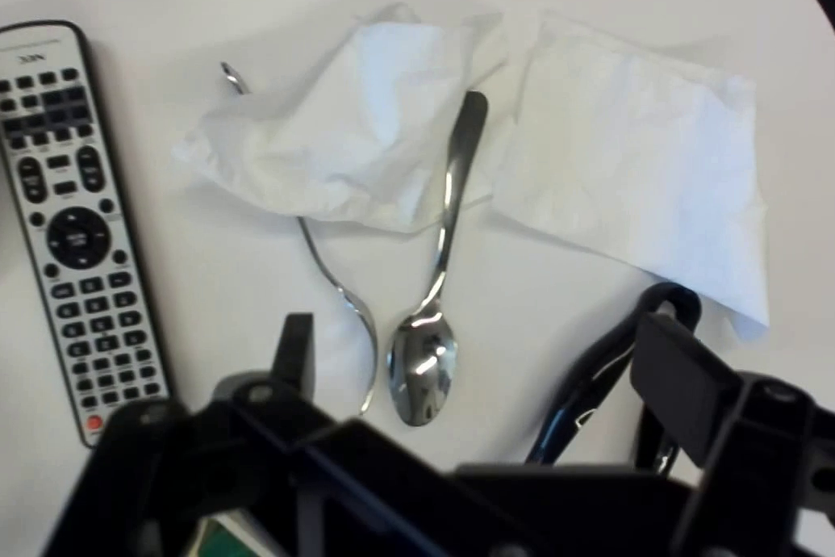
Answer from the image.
Q: How wide should I open the fingers to get around the white napkin seen at (627, 178)?
A: 148mm
